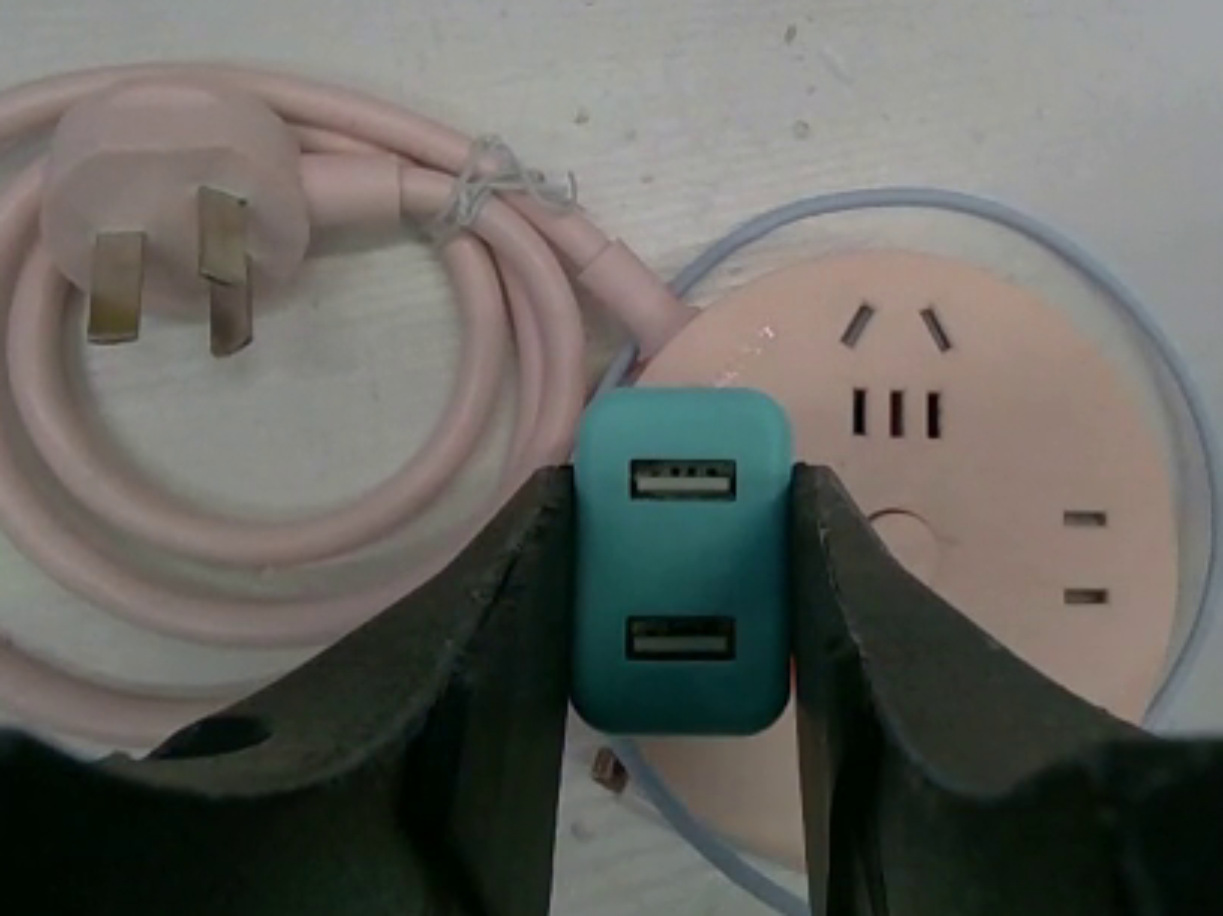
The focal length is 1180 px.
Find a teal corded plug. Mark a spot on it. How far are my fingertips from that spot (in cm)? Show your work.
Where the fingertips would meet: pixel (690, 489), depth: about 14.8 cm
Teal corded plug: pixel (680, 653), depth: about 13.2 cm
Forward = object depth - fingertip depth = 13.2 - 14.8 = -1.6 cm
Right of the fingertips: about 0.0 cm
Down from the fingertips: about 1.6 cm
Total distance = sqrt(forward^2 + right^2 + down^2) = sqrt((-1.6)^2 + 0.0^2 + 1.6^2) = 2.3 cm
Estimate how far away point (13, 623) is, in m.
0.18
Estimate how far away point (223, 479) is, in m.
0.19
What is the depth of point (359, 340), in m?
0.20
